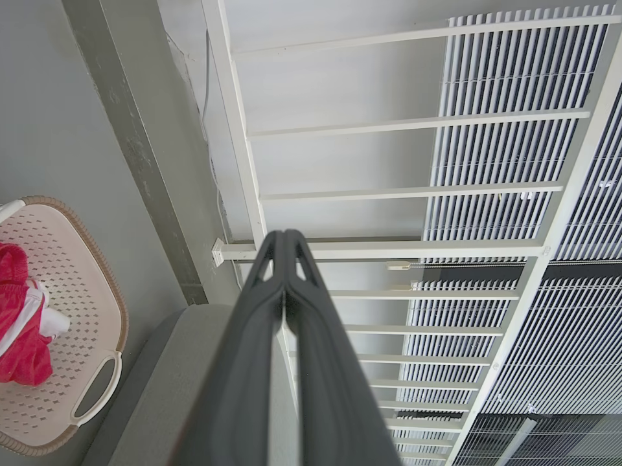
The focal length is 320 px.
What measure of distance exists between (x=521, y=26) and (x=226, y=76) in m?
0.618

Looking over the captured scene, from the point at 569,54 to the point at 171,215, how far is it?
38.21 inches

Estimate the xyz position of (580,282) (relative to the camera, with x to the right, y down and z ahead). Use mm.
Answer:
(900, 165, 1133)

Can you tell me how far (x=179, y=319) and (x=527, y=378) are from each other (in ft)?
4.823

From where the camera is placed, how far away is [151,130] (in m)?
0.677

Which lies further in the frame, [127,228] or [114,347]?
[127,228]

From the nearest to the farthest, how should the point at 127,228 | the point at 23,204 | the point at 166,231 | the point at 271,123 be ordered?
the point at 23,204, the point at 127,228, the point at 166,231, the point at 271,123

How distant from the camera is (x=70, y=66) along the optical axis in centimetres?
52.2

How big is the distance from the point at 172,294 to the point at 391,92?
877 millimetres

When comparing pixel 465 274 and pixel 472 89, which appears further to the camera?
pixel 465 274

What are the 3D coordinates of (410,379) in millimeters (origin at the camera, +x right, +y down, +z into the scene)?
(416, 618, 1394)

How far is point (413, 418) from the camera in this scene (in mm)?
1470

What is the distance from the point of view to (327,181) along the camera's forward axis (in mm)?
1117

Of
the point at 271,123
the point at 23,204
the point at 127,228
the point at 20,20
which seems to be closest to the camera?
the point at 23,204

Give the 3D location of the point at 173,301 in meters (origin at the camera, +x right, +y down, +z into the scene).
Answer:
(-0.403, 0.203, 0.891)

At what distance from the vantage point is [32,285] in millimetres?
374

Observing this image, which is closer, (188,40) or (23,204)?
(23,204)

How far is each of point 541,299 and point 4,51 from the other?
1574 millimetres

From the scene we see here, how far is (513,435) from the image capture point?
1.691 m

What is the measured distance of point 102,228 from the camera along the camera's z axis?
1.990 feet

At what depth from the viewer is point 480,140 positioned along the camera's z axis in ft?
2.621

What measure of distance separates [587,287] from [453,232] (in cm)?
55.1

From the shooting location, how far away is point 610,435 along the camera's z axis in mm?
1658
